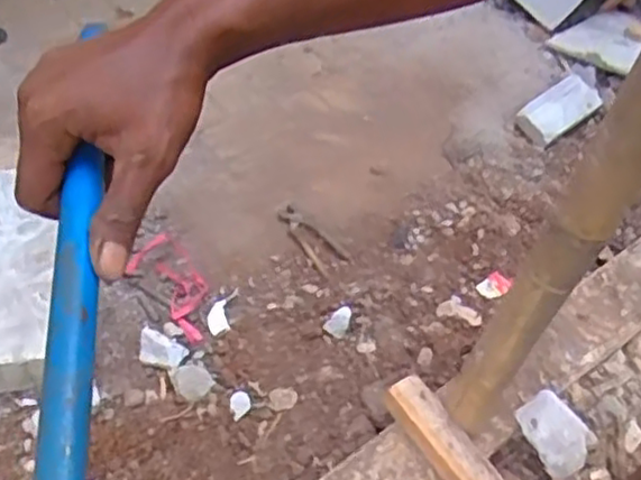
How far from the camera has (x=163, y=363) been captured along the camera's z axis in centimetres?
122.1

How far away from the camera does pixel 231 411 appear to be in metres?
1.168

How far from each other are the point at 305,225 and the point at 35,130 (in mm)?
1078

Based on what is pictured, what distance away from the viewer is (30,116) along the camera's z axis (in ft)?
1.252

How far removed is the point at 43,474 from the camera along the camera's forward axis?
0.305 m

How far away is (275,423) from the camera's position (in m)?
1.146

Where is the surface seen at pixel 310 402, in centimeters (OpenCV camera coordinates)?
(-1.6, 24.6, 117.1)

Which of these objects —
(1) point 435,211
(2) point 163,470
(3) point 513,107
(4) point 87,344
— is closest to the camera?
(4) point 87,344

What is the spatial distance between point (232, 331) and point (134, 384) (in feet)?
0.604

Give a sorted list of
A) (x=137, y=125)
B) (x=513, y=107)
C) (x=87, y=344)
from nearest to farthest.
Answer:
(x=87, y=344) → (x=137, y=125) → (x=513, y=107)

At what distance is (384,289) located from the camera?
4.425 feet

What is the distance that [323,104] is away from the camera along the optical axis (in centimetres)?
168.3

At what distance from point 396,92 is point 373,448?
917mm

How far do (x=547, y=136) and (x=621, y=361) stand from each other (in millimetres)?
559

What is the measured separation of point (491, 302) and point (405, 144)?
46.7 cm

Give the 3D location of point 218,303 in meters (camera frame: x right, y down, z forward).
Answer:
(-0.175, 0.108, 1.311)

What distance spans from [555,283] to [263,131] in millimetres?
889

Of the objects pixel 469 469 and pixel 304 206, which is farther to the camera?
pixel 304 206

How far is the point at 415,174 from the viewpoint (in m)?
1.607

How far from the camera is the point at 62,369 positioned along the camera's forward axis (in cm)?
33.5

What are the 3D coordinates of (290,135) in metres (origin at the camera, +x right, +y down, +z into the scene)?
(-0.065, -0.223, 1.638)

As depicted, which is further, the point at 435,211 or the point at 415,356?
the point at 435,211

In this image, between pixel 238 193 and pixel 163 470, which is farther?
pixel 238 193
